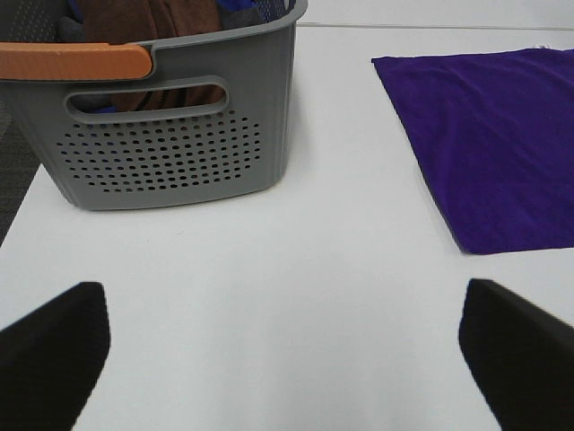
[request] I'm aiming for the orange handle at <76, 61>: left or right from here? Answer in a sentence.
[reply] Relative to the gripper, the orange handle at <76, 61> is on the left.
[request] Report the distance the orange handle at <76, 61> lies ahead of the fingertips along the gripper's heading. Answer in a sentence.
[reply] In the pointing direction, the distance still to close between the jaws and the orange handle at <76, 61> is 20.7 cm.
